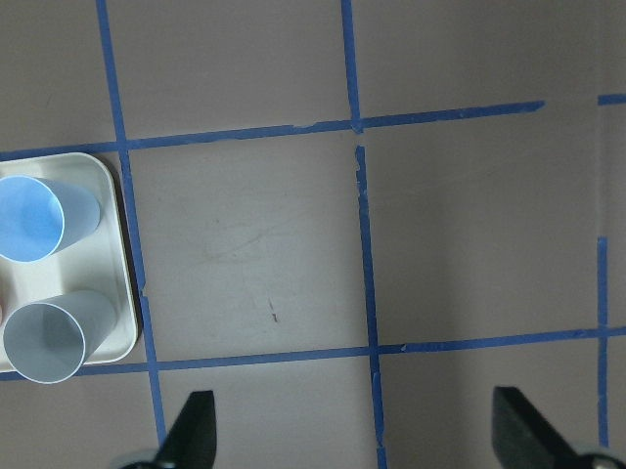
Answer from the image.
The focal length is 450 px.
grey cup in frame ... YES.
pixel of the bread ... Can't see any bread.
